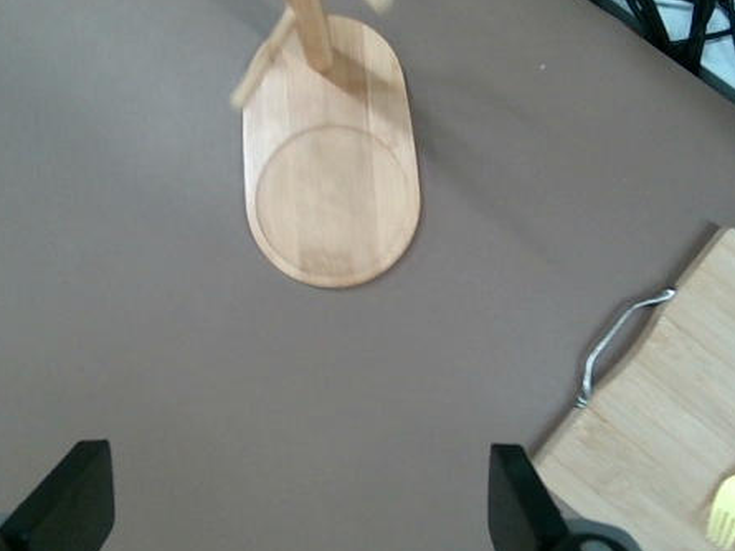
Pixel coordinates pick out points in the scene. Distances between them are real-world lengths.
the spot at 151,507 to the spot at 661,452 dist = 393 millimetres
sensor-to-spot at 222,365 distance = 512 millimetres
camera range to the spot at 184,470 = 512 millimetres
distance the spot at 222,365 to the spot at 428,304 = 171 millimetres
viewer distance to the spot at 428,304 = 509 millimetres
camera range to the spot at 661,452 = 487 millimetres
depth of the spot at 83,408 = 514 millimetres
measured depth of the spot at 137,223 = 516 millimetres
